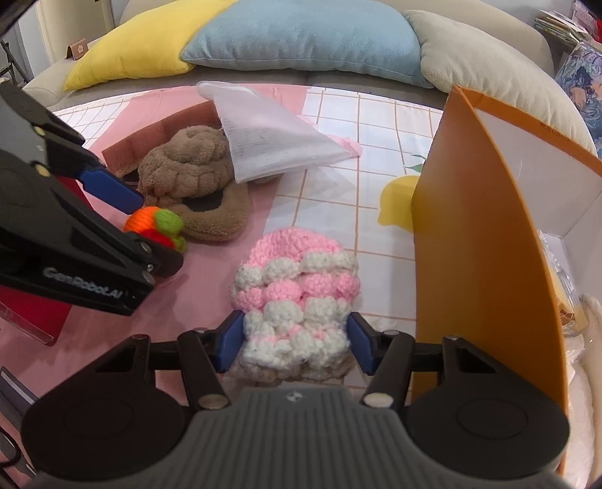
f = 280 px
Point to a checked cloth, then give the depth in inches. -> (376, 124), 12.2 inches
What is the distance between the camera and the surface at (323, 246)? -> 6.2 inches
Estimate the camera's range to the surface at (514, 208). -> 3.3 inches
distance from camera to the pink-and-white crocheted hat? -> 5.4 inches
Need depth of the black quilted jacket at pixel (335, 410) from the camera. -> I don't see any black quilted jacket in this image.
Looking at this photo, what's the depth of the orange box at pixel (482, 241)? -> 4.2 inches
